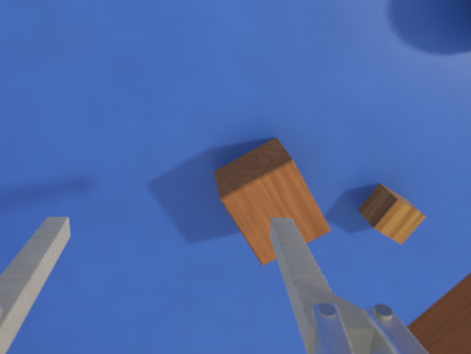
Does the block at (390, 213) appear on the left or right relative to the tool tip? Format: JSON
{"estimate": "right"}

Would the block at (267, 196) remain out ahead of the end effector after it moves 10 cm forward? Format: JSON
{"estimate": false}

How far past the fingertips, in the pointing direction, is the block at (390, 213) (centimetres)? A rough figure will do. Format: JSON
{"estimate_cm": 6}

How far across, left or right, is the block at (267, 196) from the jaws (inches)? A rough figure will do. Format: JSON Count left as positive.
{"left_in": -2}

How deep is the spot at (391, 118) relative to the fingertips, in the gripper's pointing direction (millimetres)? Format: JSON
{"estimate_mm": 86}

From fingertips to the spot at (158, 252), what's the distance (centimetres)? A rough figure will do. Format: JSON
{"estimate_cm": 11}

